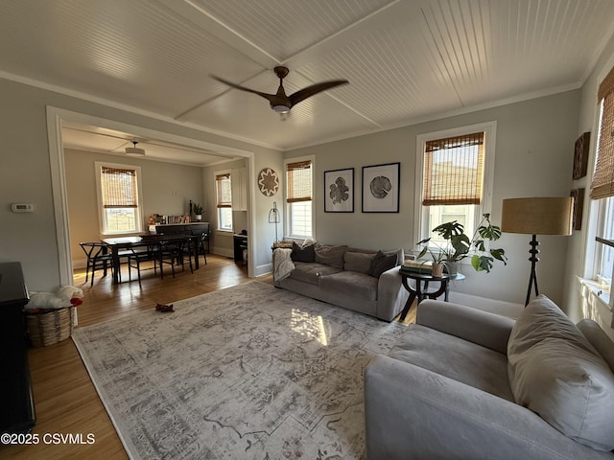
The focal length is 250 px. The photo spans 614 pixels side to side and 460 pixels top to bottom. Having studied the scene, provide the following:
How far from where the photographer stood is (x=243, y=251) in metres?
6.24

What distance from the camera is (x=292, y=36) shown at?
187cm

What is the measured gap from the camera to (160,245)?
4.97 m

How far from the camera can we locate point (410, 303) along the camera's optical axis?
2984mm

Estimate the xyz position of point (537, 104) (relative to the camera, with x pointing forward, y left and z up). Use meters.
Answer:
(2.78, -2.60, 1.41)

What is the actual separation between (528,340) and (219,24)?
2.74 m

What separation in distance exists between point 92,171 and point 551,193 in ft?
27.0

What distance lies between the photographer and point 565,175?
106 inches

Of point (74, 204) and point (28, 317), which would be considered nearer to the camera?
point (28, 317)

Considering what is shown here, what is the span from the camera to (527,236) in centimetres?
291

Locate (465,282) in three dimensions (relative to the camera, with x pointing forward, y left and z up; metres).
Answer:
(3.34, -2.15, -0.71)

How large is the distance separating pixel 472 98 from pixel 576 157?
1215mm

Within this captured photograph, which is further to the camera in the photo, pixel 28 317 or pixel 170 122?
pixel 170 122

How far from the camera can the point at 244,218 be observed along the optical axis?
6.55 meters

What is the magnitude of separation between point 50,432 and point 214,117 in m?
3.53

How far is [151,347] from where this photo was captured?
2445 millimetres

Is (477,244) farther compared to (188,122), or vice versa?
(188,122)

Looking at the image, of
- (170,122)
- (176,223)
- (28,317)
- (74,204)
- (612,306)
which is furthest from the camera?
(176,223)

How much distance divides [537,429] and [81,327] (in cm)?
398

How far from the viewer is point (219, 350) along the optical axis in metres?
2.39

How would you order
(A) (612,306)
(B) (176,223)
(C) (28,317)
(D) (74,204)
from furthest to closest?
(B) (176,223)
(D) (74,204)
(C) (28,317)
(A) (612,306)

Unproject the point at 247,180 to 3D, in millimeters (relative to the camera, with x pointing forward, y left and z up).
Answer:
(4812, 1168, 963)

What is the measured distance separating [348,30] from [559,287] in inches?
136
